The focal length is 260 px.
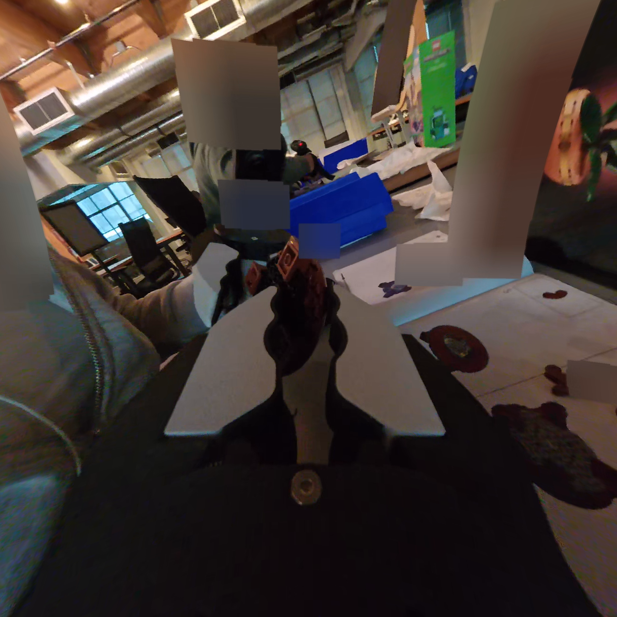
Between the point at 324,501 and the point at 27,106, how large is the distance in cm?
545.9

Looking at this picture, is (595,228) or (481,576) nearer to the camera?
(481,576)

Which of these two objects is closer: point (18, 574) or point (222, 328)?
point (222, 328)

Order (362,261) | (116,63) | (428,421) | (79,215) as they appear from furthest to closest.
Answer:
(116,63)
(79,215)
(362,261)
(428,421)

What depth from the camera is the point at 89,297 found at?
0.243m

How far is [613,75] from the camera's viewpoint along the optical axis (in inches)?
6.09

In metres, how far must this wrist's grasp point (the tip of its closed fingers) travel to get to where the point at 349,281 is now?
0.256

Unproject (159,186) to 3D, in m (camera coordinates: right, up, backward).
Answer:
(-0.578, 0.473, -1.006)

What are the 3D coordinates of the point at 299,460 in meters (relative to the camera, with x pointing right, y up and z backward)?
(-0.007, -0.110, -0.189)

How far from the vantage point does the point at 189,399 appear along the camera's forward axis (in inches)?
2.76

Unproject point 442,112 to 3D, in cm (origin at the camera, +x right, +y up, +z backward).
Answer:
(39.3, 57.7, -76.2)

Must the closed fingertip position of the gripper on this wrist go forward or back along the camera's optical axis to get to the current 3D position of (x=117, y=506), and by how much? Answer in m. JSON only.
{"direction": "back", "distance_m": 0.093}

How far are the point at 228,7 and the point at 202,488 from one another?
5065mm

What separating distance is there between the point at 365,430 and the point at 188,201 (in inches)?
50.78

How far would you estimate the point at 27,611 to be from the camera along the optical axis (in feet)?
0.128

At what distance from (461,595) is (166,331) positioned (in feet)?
1.197

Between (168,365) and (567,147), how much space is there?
29.8cm

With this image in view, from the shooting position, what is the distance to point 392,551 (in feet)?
0.137

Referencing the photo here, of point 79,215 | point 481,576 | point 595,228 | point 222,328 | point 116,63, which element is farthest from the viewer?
point 116,63

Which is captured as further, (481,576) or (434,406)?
(434,406)

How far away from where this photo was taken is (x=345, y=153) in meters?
1.541

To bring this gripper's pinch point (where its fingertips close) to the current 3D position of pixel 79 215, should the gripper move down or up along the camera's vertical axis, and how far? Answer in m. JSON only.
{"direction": "up", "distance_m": 0.618}

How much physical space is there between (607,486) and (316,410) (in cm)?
16.5

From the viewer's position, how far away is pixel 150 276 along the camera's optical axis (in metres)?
2.406

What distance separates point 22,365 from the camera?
0.189m

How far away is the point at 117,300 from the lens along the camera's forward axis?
0.335m

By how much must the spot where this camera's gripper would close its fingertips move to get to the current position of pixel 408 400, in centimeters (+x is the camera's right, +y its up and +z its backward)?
(2.8, -3.5, 7.3)
